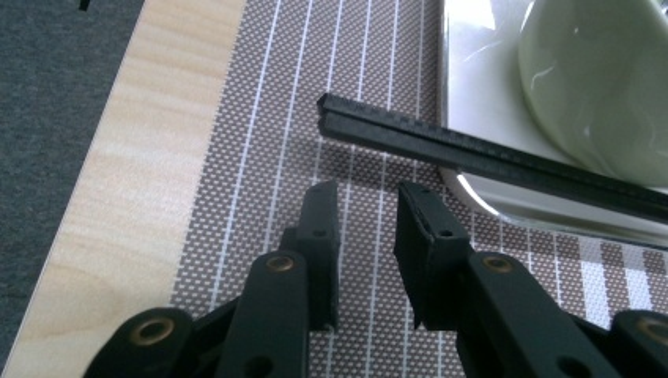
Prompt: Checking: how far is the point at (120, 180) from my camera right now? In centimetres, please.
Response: 10.8

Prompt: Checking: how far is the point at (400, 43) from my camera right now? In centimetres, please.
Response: 14.8

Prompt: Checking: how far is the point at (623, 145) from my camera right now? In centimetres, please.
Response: 11.1

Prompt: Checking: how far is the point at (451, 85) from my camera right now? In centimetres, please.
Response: 14.6

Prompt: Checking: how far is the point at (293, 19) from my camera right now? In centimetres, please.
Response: 13.9

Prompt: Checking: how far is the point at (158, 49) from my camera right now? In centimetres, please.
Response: 12.2

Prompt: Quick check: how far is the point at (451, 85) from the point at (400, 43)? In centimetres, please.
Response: 2.9

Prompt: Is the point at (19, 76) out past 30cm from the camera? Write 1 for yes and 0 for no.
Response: 1

